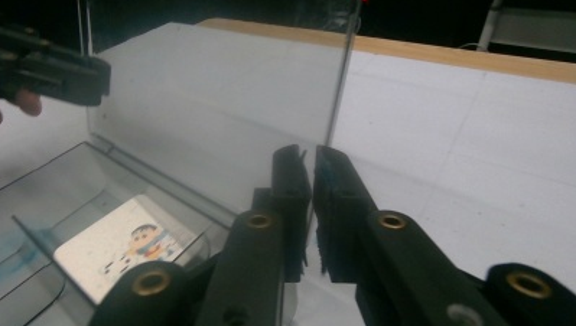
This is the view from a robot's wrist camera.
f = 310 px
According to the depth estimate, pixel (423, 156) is 0.24 m from the camera.
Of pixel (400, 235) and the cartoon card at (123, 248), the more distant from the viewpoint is the cartoon card at (123, 248).
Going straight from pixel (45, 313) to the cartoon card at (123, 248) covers 0.06 m.
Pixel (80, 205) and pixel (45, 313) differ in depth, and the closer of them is pixel (45, 313).
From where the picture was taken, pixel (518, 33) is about 1.33 m away.
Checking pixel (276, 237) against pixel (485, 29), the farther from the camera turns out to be pixel (485, 29).
